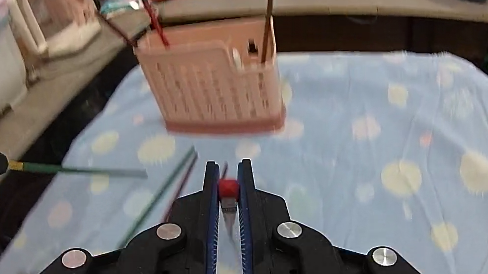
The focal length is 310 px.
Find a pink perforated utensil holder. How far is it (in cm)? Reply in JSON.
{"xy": [209, 82], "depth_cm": 39.3}
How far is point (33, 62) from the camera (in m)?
0.705
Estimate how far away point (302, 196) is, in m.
0.328
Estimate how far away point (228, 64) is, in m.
0.372
